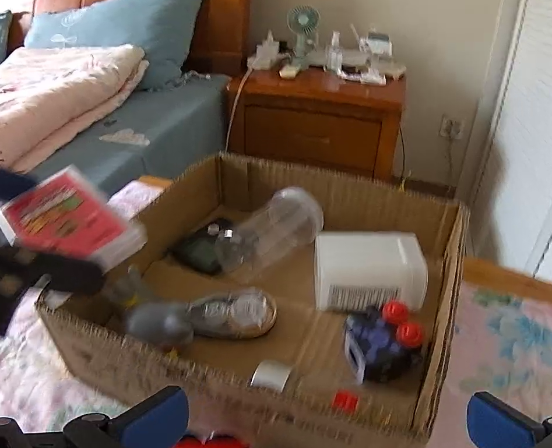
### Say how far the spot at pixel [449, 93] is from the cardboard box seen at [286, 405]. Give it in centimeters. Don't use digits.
one hundred forty-two centimetres

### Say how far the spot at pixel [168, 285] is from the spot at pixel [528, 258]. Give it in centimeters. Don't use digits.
seventy-two centimetres

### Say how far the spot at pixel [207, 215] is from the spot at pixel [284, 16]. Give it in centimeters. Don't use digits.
one hundred fifteen centimetres

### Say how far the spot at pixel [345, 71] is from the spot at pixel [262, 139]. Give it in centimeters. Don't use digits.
thirty-four centimetres

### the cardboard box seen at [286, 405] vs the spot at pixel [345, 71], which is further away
the spot at pixel [345, 71]

